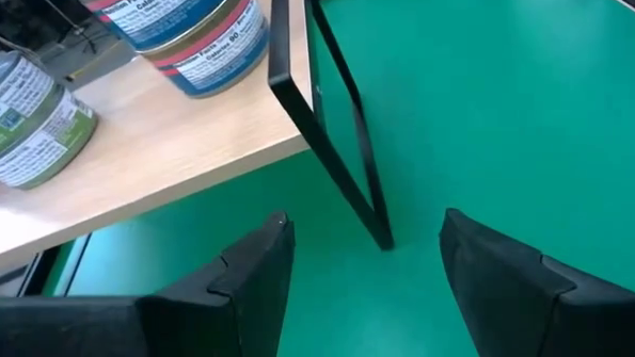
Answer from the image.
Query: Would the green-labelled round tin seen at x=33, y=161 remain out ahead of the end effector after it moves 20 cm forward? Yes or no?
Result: no
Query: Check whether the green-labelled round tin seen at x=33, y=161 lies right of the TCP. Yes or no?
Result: no
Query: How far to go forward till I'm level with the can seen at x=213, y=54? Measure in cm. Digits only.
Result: 12.7
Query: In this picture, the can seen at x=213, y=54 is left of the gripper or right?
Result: left
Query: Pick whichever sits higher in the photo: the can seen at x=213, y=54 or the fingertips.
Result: the can seen at x=213, y=54
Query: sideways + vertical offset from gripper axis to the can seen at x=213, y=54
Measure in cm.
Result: 8.5 to the left and 4.9 up
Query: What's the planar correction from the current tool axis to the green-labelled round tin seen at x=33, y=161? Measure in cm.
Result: 23.5 to the left and 2.6 down
